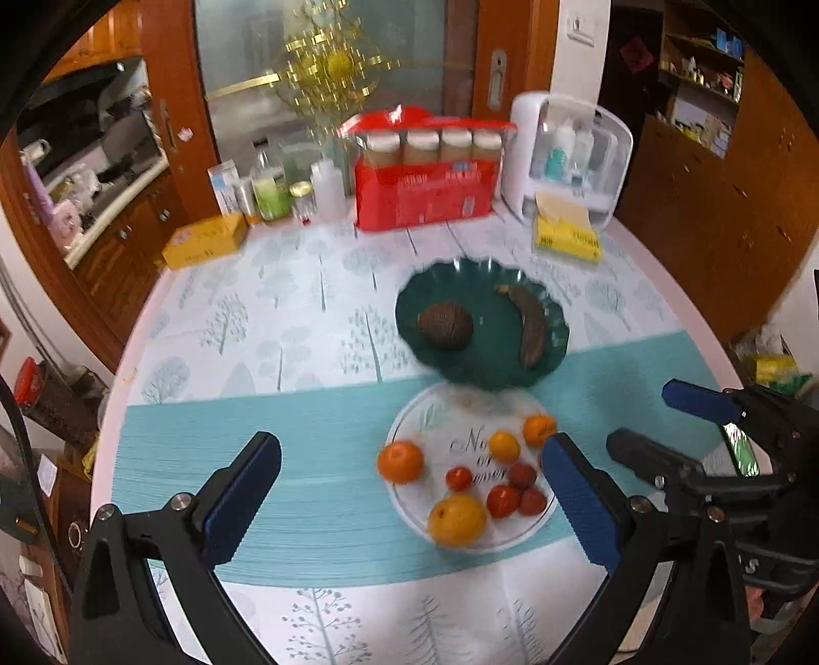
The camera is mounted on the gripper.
Camera distance of the yellow citrus fruit at pixel [456, 523], in metres?
=> 0.238
Estimate how far from the lens the dark green wavy plate is. (Unit: metres)
=> 0.390
Teleop here, how wide is the large orange at pixel [399, 465] so I can set the jaws, in metres?
=> 0.045
